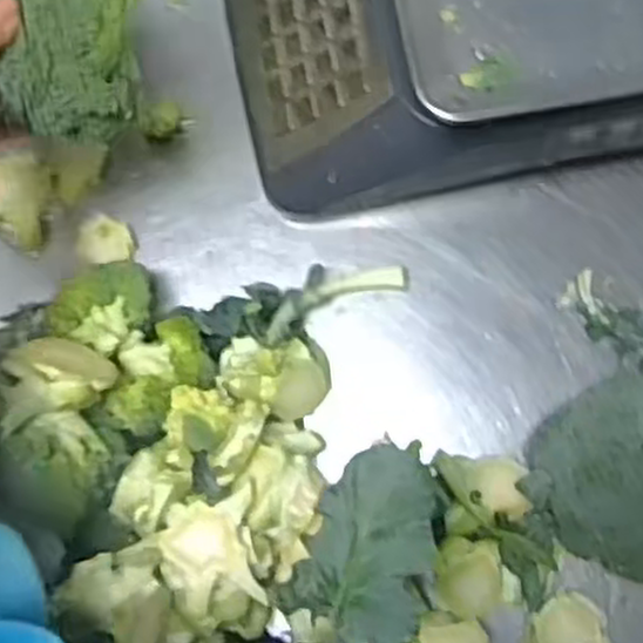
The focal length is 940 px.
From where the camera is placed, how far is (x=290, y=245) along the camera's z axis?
2.003 feet

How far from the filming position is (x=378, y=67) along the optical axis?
54.9 cm

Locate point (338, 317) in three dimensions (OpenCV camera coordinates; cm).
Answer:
(1.2, -0.3, 61.0)

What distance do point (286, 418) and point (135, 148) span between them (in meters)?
0.213

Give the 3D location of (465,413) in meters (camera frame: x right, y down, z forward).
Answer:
(0.093, 0.059, 0.596)

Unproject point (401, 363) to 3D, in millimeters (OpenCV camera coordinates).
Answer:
(53, 27, 606)

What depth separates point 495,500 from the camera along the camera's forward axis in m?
0.550

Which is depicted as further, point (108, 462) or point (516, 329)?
point (516, 329)

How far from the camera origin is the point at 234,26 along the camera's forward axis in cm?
62.6

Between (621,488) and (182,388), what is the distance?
24.8 centimetres

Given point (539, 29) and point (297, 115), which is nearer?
point (539, 29)

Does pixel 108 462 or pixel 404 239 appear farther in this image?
pixel 404 239

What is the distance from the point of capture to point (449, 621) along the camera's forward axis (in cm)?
54.3

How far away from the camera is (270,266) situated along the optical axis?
0.610 m

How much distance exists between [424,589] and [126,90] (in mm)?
330

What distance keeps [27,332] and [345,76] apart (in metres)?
0.246

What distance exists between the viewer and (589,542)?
1.734 feet

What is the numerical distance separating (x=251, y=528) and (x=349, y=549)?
8.1cm

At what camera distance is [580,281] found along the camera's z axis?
591mm

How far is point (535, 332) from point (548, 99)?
15.2 cm

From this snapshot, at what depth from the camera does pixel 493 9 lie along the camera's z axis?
1.716 feet
